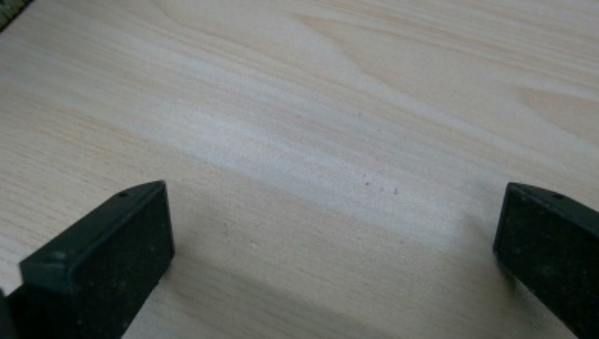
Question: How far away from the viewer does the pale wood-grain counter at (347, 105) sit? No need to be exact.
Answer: About 0.12 m

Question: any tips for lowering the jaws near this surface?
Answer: Go slowly and avoid scraping it.

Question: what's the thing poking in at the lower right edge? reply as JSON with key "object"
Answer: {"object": "black gripper finger"}

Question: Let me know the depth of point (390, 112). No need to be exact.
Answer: About 0.12 m

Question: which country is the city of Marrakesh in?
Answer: Marrakesh is in Morocco.

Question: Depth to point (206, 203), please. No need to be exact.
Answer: About 0.11 m

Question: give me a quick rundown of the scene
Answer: The view looks down on a pale wood-grain surface with a few tiny dark specks on it and nothing to pick up between the jaws. Two black gripper fingers come in from the left and right, and a bit of something dark green and textured shows in the top left corner.

